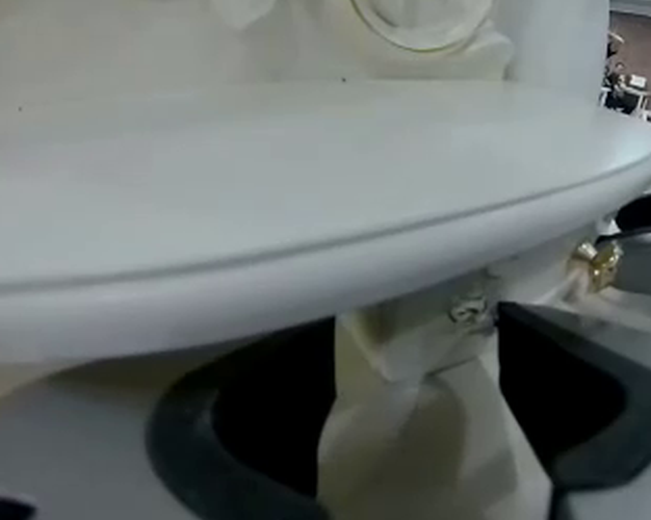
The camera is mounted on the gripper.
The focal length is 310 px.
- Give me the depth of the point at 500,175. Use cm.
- 5.7 centimeters.
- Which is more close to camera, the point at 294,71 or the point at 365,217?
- The point at 365,217.
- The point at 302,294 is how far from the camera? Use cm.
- 4.9 centimeters.
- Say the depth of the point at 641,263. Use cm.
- 9.8 centimeters.
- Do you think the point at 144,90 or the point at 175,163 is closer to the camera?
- The point at 175,163.
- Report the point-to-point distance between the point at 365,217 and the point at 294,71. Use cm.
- 11.7 centimeters.
